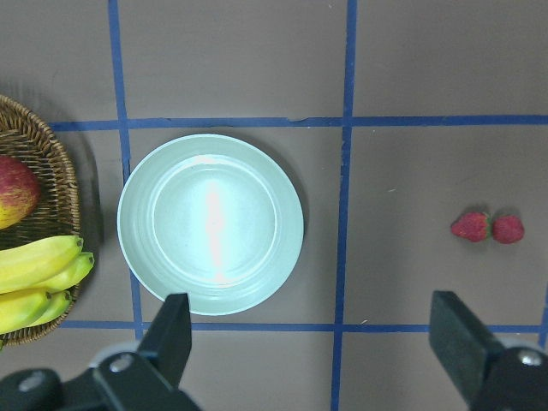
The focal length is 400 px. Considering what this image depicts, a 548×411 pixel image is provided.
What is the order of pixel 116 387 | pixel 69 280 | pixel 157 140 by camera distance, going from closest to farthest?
pixel 116 387, pixel 69 280, pixel 157 140

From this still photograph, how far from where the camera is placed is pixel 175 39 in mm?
410

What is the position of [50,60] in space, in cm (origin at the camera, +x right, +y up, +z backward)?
(-24.1, 15.1, -41.9)

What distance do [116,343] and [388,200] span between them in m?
0.367

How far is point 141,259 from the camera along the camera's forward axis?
44.4 centimetres

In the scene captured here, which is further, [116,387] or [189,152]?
[189,152]

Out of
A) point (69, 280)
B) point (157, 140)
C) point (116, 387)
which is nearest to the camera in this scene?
point (116, 387)

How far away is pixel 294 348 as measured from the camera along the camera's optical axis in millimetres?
481

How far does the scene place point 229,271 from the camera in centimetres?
45.5

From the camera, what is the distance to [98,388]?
92mm

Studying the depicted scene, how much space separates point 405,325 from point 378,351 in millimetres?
45

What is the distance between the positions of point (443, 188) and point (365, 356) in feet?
0.717

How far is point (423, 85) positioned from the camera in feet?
1.348

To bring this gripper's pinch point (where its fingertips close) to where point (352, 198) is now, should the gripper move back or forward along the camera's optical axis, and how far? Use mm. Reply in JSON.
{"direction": "forward", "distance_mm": 280}

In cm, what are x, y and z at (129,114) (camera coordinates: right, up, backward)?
(-16.1, 9.6, -42.8)

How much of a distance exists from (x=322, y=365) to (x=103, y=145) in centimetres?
35.9

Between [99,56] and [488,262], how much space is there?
18.78 inches

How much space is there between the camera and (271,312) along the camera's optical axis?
0.472 metres

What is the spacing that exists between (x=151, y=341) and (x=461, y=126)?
0.399 m

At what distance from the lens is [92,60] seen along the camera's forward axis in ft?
1.370

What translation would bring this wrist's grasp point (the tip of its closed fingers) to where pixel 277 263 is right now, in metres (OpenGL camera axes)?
(-0.014, -0.026, -0.282)

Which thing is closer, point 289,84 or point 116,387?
point 116,387

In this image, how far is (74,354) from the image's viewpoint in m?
0.494

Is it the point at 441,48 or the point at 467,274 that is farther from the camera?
the point at 467,274

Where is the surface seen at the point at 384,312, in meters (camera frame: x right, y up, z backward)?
(0.122, -0.127, -0.468)

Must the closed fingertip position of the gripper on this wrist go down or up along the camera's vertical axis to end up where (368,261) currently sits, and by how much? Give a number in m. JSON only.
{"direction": "down", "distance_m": 0.026}

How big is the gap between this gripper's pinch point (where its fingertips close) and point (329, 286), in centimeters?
31.2
